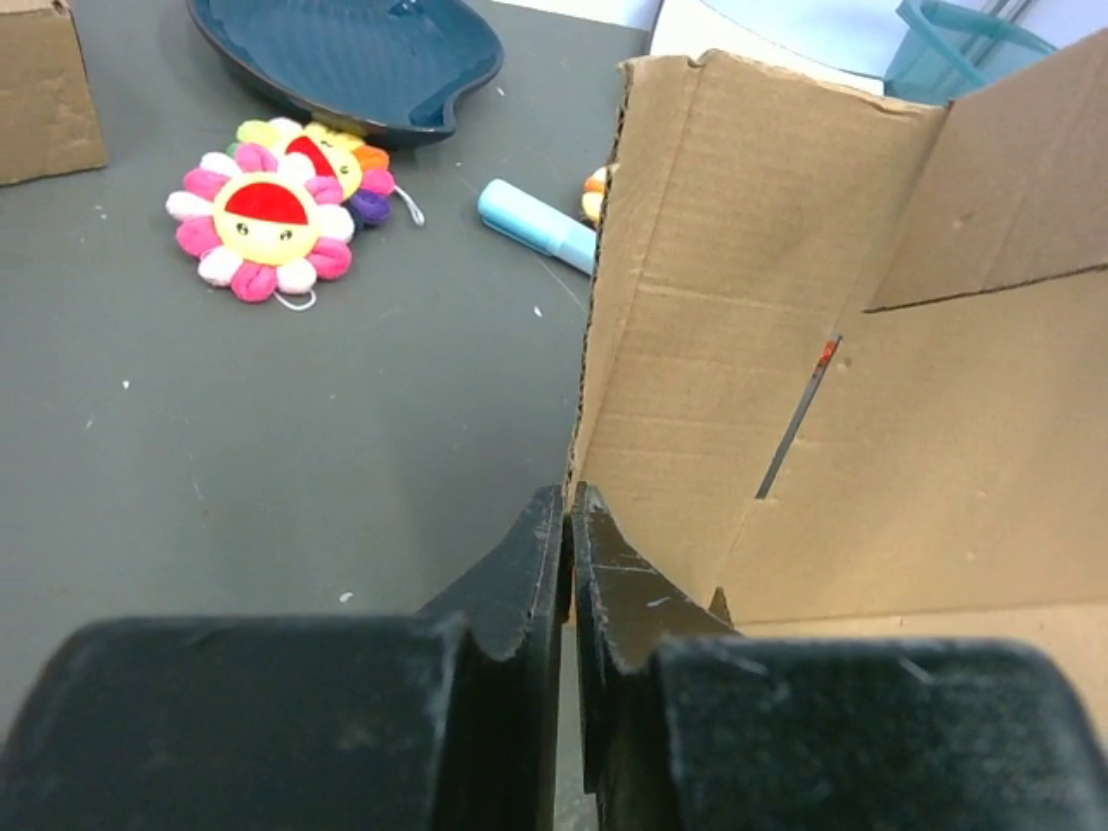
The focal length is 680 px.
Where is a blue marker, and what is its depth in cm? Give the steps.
Location: (509, 212)
Edges: (529, 246), (550, 207)
Span in the image = √((550 − 529)² + (246 − 207)²) = 44 px
Real span ≈ 2.3 cm
Distance = focal length × real span / span in the image = 680 × 2.3 / 44 = 35.5 cm
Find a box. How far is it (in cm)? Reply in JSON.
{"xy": [790, 212], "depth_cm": 18.2}
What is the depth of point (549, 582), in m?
0.094
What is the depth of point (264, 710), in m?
0.031
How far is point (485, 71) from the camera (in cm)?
37.5
